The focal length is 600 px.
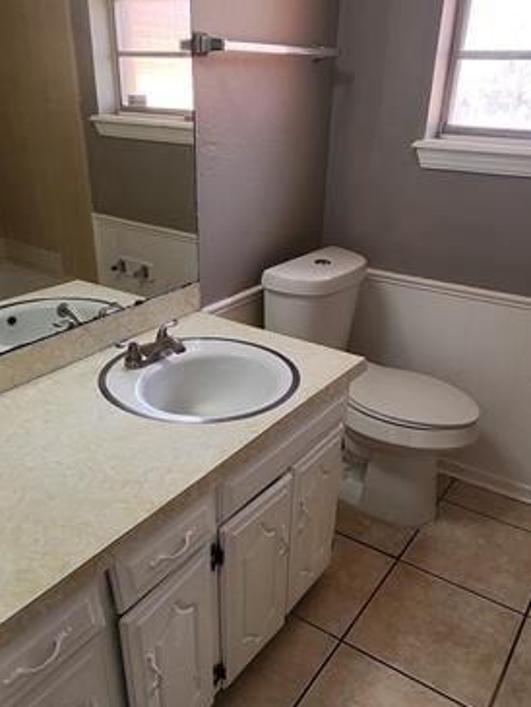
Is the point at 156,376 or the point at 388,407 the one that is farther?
the point at 388,407

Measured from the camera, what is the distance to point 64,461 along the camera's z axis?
1030mm

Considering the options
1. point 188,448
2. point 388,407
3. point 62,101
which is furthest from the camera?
point 388,407

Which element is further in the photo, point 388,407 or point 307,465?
point 388,407

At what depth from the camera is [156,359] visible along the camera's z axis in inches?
56.5

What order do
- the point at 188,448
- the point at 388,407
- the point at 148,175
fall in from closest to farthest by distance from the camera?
the point at 188,448
the point at 148,175
the point at 388,407

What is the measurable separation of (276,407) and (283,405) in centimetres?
2

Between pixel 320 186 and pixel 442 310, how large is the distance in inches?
25.3

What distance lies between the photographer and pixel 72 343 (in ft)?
4.64

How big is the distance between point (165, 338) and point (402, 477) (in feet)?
3.40

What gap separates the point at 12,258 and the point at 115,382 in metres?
0.33

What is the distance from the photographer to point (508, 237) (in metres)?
2.05

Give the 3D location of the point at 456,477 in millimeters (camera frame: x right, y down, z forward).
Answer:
(761, 516, 2363)

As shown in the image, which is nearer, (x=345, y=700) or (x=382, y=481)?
(x=345, y=700)

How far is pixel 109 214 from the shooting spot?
149cm

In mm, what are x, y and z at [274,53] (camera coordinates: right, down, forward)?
(20, -845, 1862)

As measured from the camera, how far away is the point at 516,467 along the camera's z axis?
223cm

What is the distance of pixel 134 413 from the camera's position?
1196mm

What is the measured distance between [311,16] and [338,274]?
0.79 meters

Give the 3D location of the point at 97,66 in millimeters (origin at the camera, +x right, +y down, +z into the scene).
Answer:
(-382, -629, 1432)

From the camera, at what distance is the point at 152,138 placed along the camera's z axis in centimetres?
159

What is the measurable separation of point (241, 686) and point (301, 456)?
0.66 meters

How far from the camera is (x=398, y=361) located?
93.9 inches
